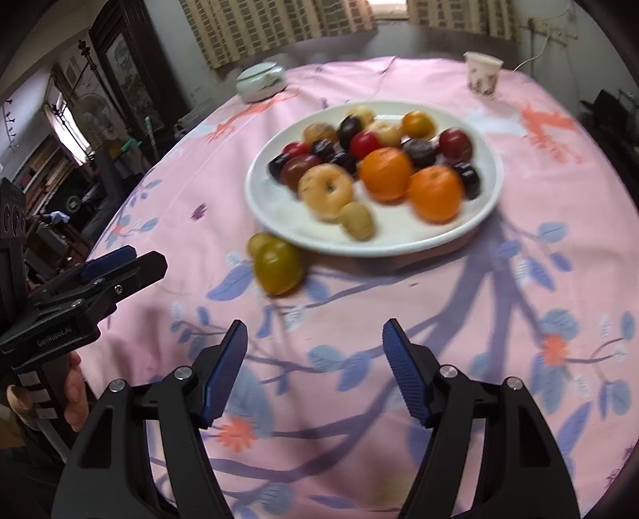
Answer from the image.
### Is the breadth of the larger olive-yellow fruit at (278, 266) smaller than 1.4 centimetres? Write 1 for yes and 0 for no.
0

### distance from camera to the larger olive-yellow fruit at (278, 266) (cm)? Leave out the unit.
16.8

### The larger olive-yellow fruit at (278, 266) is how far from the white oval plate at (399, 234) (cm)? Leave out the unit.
9.5

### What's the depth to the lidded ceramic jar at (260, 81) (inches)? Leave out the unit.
18.6

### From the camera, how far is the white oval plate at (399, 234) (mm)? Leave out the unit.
184

